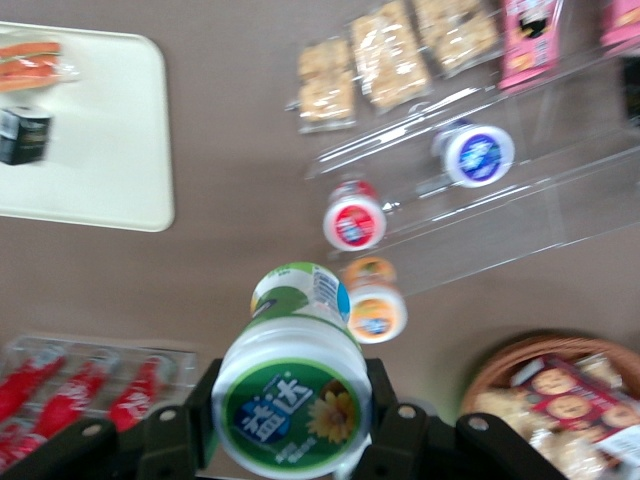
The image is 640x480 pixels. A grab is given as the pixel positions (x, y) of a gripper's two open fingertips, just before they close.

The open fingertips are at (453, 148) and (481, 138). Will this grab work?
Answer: No

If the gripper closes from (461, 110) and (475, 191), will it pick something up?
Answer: Yes

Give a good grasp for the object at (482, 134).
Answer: [[447, 186], [494, 115]]

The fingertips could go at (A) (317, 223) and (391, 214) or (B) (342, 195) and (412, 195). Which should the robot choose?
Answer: A

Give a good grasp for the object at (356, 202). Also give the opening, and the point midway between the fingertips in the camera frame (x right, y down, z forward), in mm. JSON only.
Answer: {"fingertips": [[316, 217], [392, 215]], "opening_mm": 80, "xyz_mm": [31, -26, 408]}

